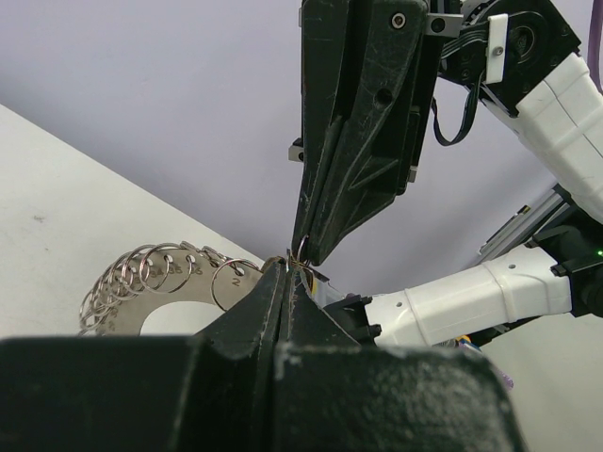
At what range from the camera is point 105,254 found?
18.02 inches

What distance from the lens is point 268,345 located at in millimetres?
73

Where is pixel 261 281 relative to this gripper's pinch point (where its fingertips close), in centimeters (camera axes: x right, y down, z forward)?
(-0.7, -0.1, -2.9)

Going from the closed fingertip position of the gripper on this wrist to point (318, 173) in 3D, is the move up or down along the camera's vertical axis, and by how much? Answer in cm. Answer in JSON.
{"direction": "up", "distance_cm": 4.3}

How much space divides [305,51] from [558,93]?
0.653 ft

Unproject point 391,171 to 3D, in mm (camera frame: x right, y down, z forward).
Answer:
(50, -32, 201)

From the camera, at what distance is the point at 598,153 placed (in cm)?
28.8

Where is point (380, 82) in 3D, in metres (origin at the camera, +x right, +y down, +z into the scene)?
(0.036, -0.066, 0.164)

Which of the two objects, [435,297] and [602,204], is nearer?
[602,204]

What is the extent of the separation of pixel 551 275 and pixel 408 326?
0.143m

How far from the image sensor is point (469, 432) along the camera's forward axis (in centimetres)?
2.9

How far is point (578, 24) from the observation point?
0.500m

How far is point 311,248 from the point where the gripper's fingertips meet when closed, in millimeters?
20

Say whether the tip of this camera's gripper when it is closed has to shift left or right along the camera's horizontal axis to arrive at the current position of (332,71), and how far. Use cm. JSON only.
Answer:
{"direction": "right", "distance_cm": 2.0}

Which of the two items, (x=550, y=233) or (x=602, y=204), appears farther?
(x=550, y=233)

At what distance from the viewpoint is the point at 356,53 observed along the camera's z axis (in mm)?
175

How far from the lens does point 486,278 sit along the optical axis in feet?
1.235

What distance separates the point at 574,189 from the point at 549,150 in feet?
0.187

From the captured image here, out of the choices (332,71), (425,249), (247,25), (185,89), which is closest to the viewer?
(332,71)

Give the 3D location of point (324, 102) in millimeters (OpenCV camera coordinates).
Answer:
(12, -60, 173)

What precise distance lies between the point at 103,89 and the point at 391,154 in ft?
1.864

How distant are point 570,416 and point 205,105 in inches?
84.23

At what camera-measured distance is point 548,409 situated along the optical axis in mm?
1750

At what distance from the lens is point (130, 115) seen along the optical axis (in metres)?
0.608

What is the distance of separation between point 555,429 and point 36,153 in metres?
2.320

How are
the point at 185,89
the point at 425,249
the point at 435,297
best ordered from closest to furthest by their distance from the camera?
the point at 435,297 < the point at 185,89 < the point at 425,249
